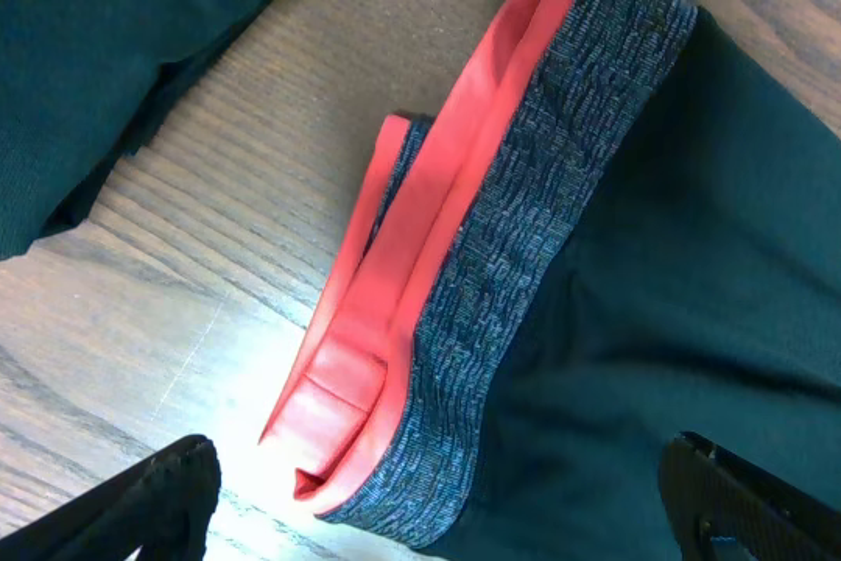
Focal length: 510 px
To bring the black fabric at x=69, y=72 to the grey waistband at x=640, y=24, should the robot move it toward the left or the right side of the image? right
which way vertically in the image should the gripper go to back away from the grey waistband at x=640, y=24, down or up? down
